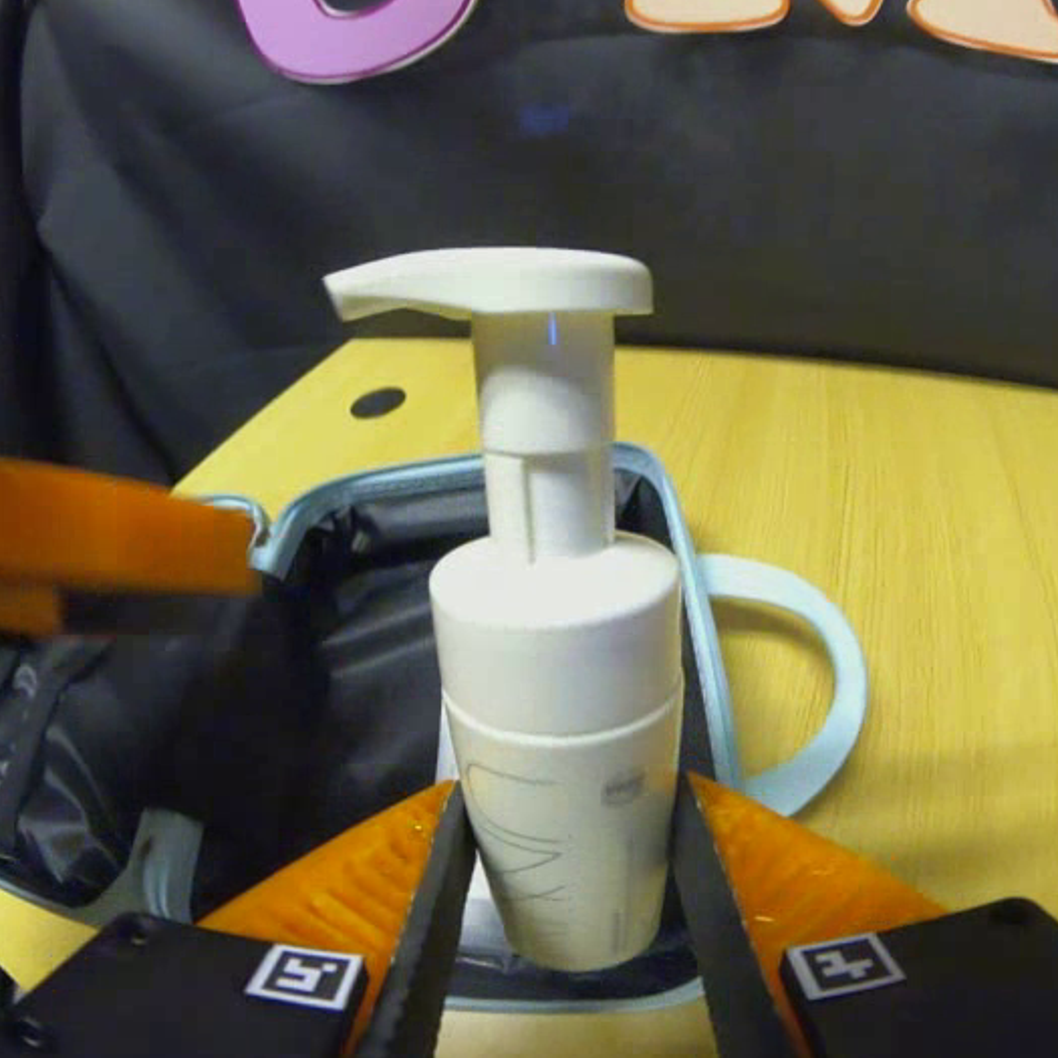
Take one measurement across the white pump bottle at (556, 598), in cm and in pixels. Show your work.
Physical size ≈ 4.2 cm
Opposite edges: (434, 629), (682, 568)
Apparent size = √((682 - 434)² + (629 - 568)²) = 255 px
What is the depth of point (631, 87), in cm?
41.1
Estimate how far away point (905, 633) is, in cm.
32.7
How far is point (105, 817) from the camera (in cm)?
20.4
